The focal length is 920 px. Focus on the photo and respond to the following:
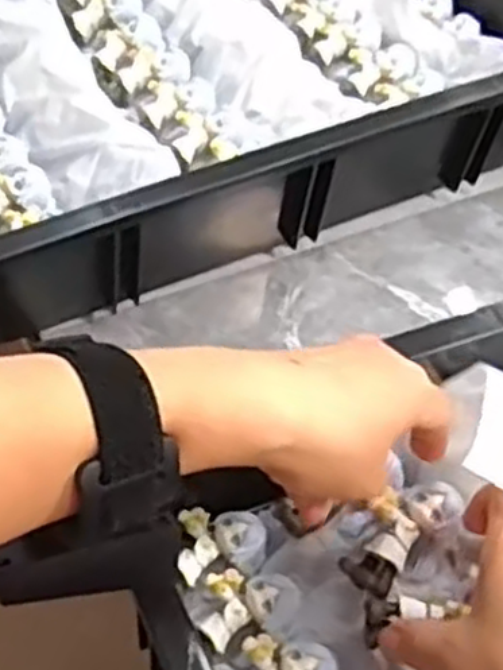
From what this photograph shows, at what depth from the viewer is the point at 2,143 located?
22.24 inches

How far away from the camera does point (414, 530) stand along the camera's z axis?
16.89 inches

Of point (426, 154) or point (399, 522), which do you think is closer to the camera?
point (399, 522)

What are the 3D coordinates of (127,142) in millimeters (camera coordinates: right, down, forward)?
(-75, -113, 560)

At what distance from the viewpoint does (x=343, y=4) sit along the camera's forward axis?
27.24 inches

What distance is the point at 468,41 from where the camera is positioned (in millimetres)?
655

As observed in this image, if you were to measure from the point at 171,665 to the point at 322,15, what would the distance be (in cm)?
50.1

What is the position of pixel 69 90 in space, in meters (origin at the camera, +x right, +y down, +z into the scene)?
(-0.115, -0.152, 0.592)

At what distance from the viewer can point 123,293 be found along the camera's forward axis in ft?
1.782

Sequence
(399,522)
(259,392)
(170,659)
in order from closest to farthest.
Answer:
(259,392)
(170,659)
(399,522)

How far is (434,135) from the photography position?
0.632 metres

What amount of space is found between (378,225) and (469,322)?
0.620 ft

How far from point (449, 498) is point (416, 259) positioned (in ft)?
0.738

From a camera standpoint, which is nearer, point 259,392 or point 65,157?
point 259,392

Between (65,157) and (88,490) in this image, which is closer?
(88,490)

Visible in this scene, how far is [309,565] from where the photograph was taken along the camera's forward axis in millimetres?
442

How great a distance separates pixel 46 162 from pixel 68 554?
32.4 centimetres

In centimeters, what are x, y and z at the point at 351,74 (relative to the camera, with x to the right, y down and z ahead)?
(6.5, -17.2, 65.5)

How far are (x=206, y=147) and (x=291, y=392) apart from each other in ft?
1.047

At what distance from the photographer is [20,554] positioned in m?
0.303

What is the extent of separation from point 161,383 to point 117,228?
0.741ft

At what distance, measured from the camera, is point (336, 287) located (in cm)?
59.8

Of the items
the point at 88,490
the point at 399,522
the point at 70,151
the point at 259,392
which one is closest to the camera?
the point at 88,490
